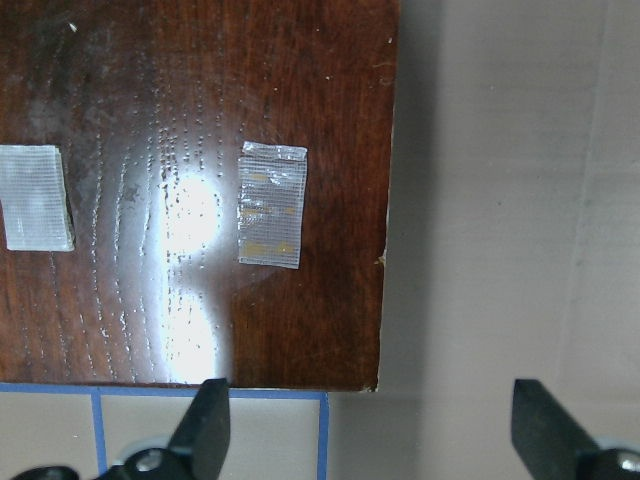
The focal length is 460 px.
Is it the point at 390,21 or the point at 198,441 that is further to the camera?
the point at 390,21

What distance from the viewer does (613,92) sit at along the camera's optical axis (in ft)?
1.352

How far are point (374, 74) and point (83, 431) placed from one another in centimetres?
47.6

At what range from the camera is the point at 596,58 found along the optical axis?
40.6 centimetres

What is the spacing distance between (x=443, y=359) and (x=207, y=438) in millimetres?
381

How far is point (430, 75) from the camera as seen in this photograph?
40.8 centimetres

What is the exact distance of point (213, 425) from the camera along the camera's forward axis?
0.129 m

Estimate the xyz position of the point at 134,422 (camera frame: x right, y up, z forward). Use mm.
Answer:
(-197, -189, 485)

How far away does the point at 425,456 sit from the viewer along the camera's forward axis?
49.0 centimetres

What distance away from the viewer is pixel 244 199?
0.742ft

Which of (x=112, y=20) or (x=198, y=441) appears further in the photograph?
(x=112, y=20)

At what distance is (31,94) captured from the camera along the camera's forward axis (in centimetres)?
21.6

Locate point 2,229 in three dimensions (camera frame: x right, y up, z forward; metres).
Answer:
(-0.159, 0.006, 0.229)

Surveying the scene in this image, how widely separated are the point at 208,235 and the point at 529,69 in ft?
1.087

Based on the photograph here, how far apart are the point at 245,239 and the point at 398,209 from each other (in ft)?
0.764

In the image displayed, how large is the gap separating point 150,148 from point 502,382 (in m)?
0.410

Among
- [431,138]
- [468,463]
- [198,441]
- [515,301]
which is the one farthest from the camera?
[468,463]

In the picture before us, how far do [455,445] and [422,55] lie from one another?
390 mm

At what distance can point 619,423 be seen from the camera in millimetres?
485

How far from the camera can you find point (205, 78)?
0.706 feet

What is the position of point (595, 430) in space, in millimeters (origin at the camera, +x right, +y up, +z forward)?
(287, -199, 486)

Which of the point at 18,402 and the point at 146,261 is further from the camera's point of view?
the point at 18,402

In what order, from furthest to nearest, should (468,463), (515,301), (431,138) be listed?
1. (468,463)
2. (515,301)
3. (431,138)
